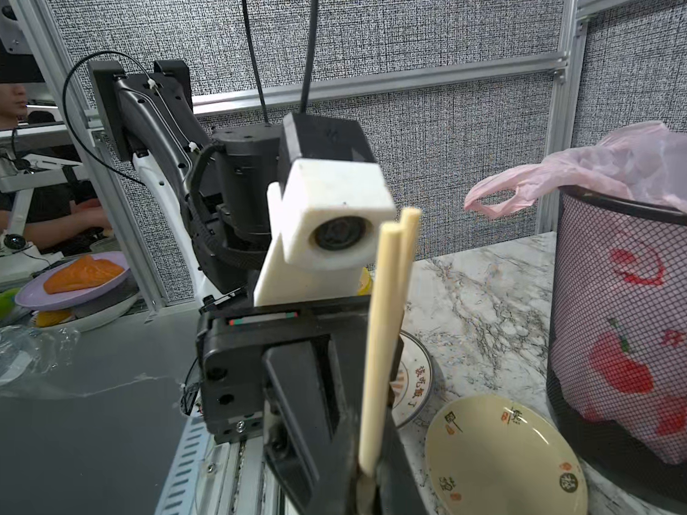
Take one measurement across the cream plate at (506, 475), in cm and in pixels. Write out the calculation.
True span ≈ 15.3 cm
Opposite edges: (427, 465), (579, 465)
Span in the image = 579 - 427 = 152 px
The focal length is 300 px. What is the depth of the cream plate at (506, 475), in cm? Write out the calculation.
Distance from the camera = focal length · true span / span in the image = 300 · 15.3 / 152 = 30.2 cm
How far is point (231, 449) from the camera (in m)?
0.388
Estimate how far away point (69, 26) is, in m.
0.535
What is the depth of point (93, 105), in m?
0.584
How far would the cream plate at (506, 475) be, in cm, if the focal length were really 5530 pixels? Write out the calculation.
Distance from the camera = focal length · true span / span in the image = 5530 · 15.3 / 152 = 556.6 cm
